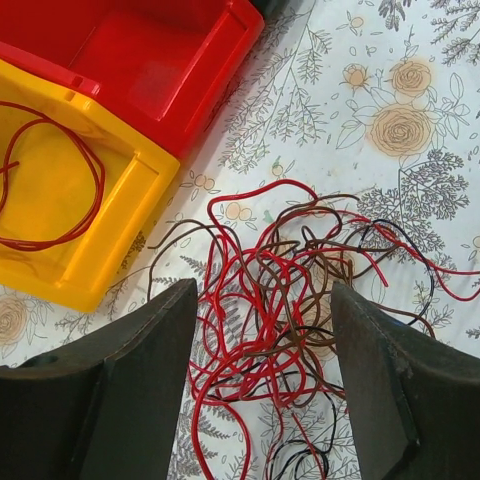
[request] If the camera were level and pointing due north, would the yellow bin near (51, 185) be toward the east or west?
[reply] West.
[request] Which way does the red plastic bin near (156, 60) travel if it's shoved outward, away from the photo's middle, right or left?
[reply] Left.
